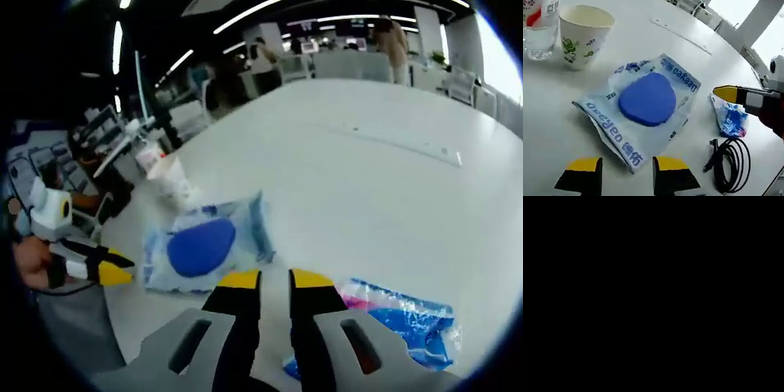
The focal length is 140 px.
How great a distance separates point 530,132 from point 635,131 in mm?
129

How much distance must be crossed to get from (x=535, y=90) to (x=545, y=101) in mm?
23

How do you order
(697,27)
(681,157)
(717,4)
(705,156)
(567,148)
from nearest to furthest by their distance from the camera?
(567,148)
(681,157)
(705,156)
(697,27)
(717,4)

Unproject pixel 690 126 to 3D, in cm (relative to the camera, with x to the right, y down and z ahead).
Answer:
(6.6, 4.8, 23.3)

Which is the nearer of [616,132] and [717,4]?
[616,132]

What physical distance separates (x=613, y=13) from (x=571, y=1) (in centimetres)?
14.3

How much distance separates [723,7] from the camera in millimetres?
3066

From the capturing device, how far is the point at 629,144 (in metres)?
0.15

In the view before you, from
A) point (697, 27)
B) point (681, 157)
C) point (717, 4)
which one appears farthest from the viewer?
point (717, 4)

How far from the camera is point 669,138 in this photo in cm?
18.1

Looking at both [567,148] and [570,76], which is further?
[570,76]

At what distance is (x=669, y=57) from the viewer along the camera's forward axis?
27.0cm

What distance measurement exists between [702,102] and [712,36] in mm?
715

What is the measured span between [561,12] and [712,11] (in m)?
4.54

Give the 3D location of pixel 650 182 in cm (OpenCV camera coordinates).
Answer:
(0.0, 10.2, 14.7)

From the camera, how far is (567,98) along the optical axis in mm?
149

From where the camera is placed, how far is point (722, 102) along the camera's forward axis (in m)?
0.34

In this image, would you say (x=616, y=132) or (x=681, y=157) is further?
(x=681, y=157)

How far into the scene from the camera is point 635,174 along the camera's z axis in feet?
0.47

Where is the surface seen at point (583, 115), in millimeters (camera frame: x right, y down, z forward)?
(-83, 22, 150)

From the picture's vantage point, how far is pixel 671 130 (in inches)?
7.56

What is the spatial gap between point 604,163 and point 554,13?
190mm

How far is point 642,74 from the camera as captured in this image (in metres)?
0.23
